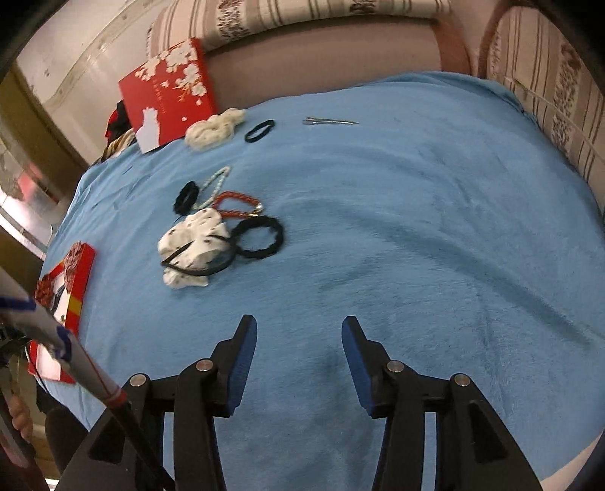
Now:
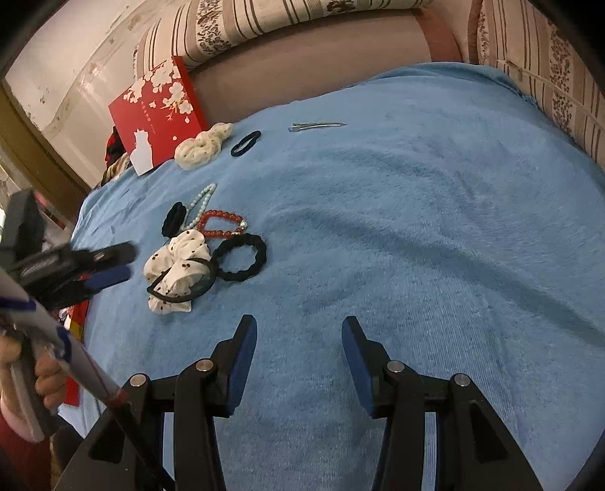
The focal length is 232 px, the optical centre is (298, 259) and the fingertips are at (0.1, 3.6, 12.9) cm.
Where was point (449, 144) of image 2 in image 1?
[451, 153]
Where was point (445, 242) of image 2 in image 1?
[443, 238]
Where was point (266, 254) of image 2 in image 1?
[283, 236]
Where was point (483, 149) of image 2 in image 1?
[481, 160]
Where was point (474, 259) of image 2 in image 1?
[467, 254]
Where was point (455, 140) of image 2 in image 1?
[457, 149]
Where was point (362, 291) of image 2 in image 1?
[371, 273]
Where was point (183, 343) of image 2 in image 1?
[198, 317]
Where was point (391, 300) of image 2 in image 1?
[395, 283]
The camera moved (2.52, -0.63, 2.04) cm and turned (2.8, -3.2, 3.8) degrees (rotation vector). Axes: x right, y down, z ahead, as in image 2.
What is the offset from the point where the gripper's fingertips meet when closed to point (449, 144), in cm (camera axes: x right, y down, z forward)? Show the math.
Same point in image 1: (451, 153)
Lens distortion: too large to triangulate
Estimated depth ≈ 19.0 cm
Right of the camera ≈ 16.5 cm
Down from the camera ≈ -12.6 cm
From the fingertips = (right, down, depth) − fingertips = (16.5, -12.6, 19.0) − (0.1, 3.6, 12.9) = (16.4, -16.2, 6.1) cm
Between the fingers? no
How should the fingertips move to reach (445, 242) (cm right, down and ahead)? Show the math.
Same point in image 1: (443, 238)
Lens distortion: too large to triangulate
Estimated depth ≈ 14.3 cm
Right of the camera ≈ 10.6 cm
Down from the camera ≈ -1.3 cm
From the fingertips = (right, down, depth) − fingertips = (10.6, -1.3, 14.3) − (0.1, 3.6, 12.9) = (10.5, -4.9, 1.4) cm
Between the fingers? no
